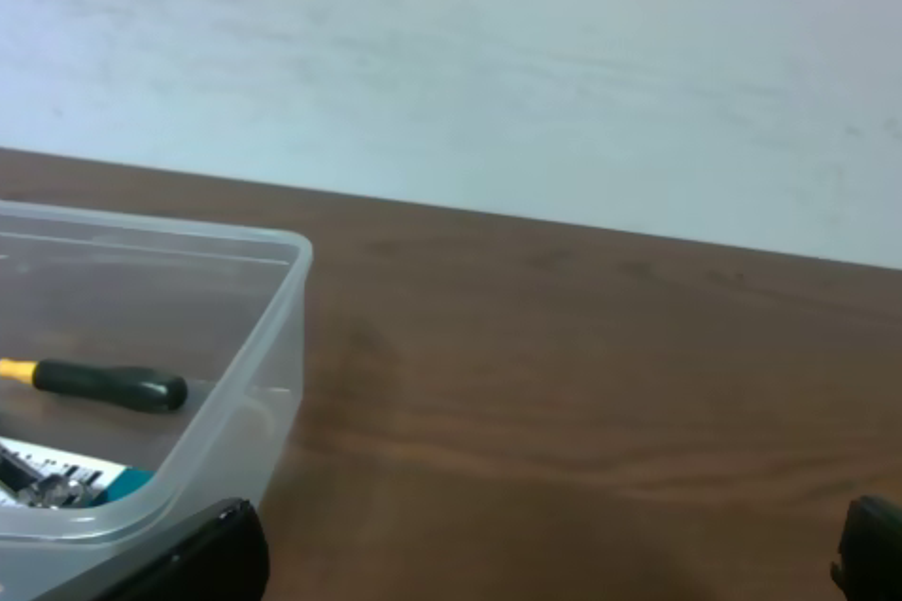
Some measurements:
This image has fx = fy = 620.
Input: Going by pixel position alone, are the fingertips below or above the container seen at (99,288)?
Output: below
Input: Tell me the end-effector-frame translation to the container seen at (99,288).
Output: 0.236 m to the left, then 0.045 m down, then 0.228 m forward
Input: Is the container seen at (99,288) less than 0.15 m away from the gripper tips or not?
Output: no
